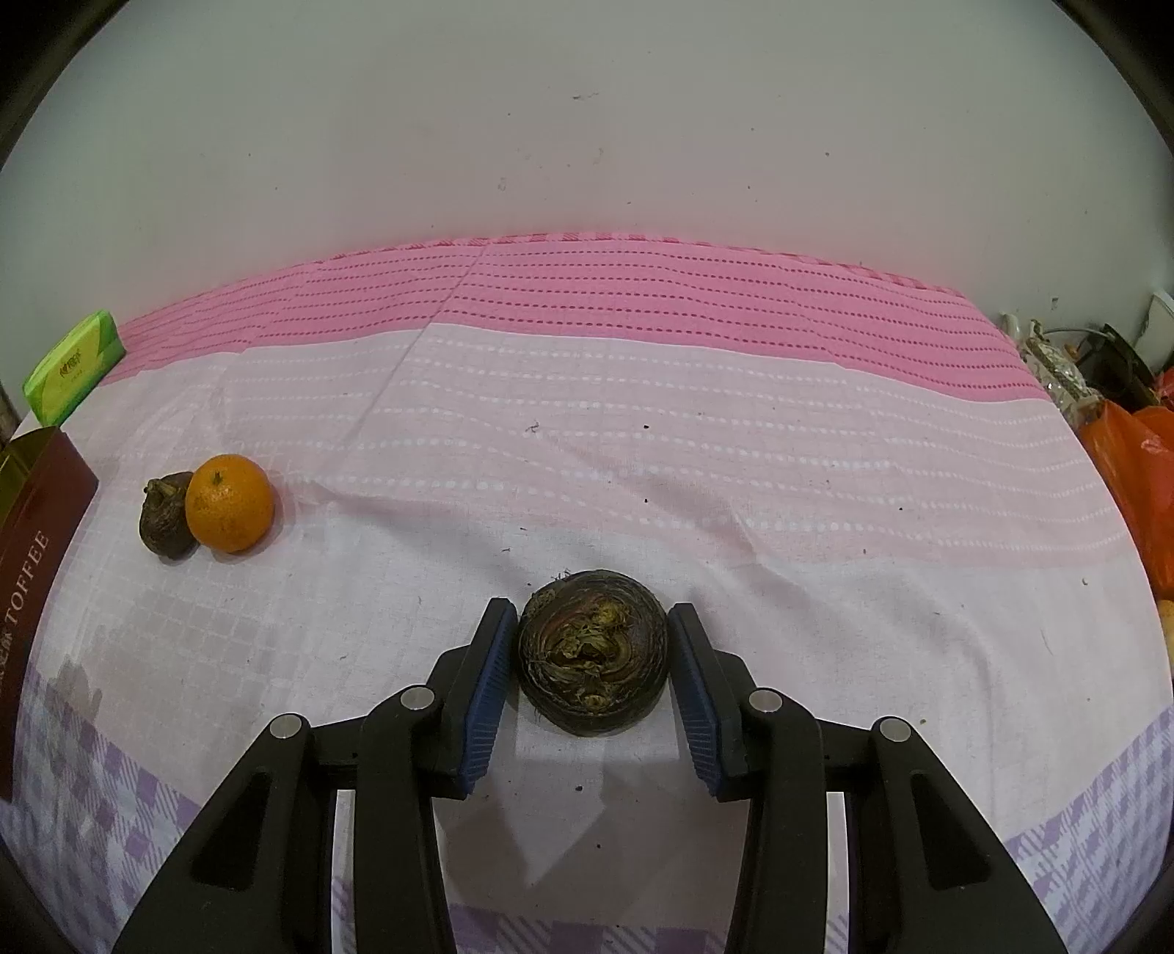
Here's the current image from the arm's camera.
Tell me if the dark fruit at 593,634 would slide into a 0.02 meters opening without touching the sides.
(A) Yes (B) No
(B)
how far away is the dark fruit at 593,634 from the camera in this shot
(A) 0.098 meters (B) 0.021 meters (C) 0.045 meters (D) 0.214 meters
(A)
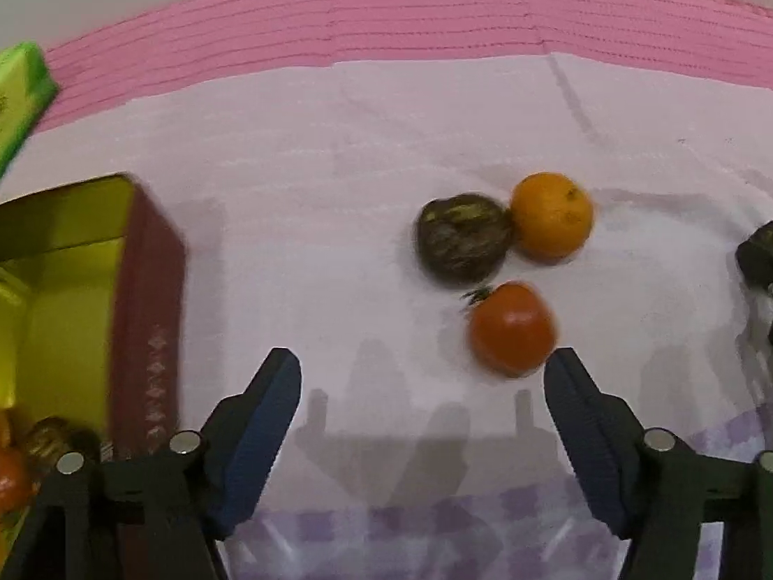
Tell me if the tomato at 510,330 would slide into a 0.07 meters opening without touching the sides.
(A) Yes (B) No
(A)
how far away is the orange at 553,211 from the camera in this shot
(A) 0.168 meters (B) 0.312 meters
(A)
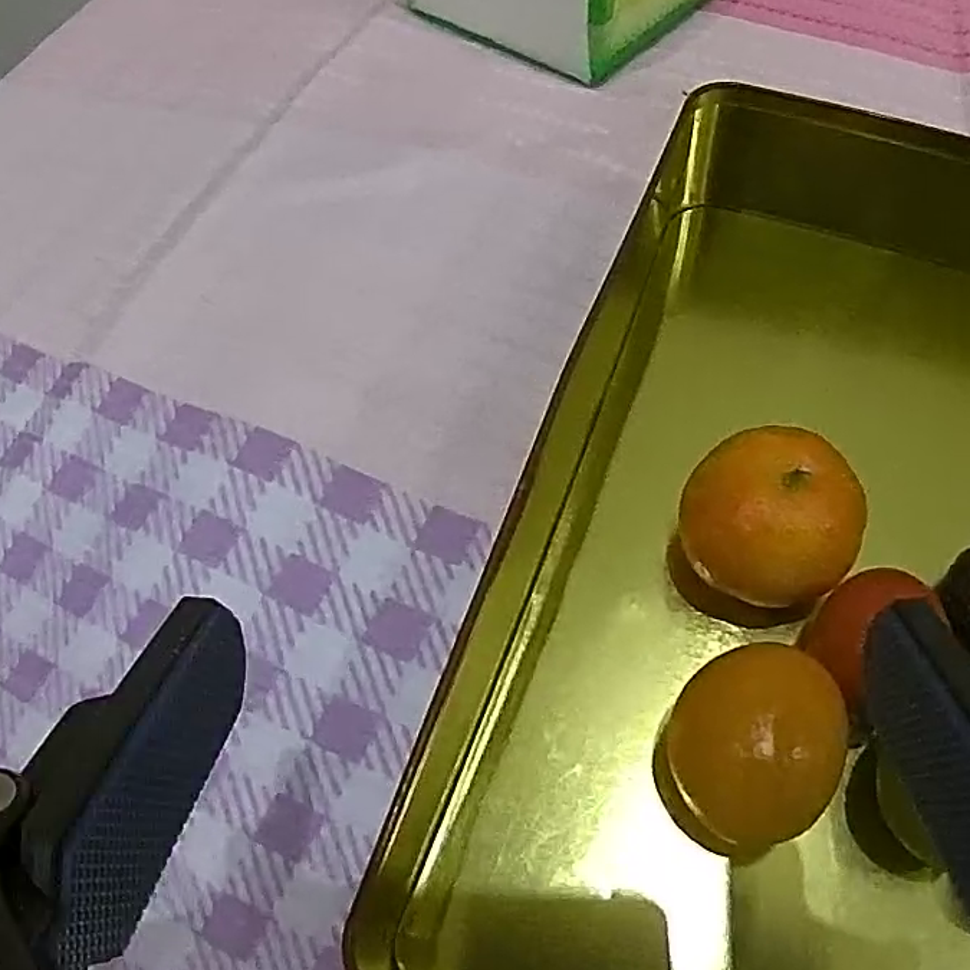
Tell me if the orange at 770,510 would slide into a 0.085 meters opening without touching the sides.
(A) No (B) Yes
(B)
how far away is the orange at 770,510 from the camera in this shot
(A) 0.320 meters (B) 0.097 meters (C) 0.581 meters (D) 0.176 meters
(D)
